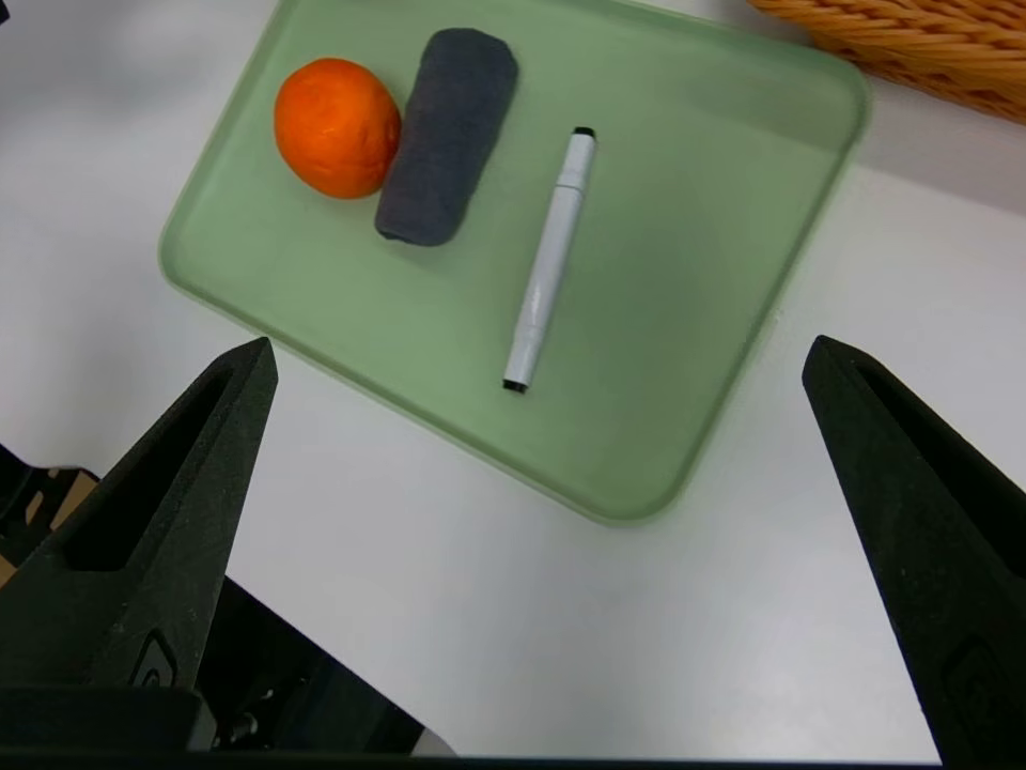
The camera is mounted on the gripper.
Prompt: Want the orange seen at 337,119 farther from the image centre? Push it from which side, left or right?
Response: Right

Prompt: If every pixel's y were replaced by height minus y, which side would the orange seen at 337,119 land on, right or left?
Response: Left

